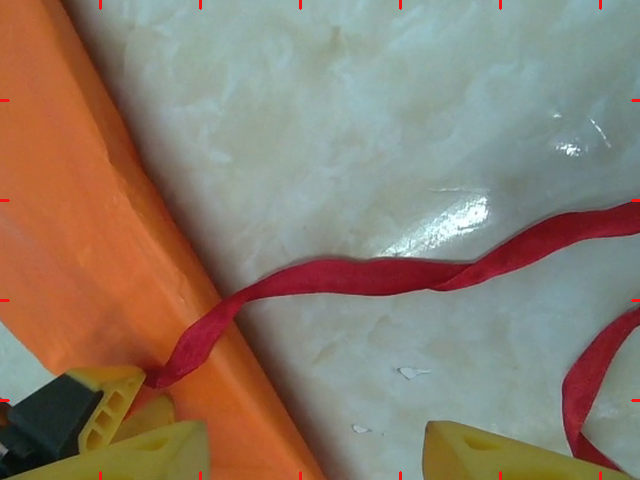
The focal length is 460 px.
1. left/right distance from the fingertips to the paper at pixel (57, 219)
left by 15.6 cm
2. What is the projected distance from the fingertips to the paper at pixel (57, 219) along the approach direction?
19.6 cm
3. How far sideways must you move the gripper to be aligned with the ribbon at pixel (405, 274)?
right by 4.2 cm
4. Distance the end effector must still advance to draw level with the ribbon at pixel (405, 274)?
11.8 cm
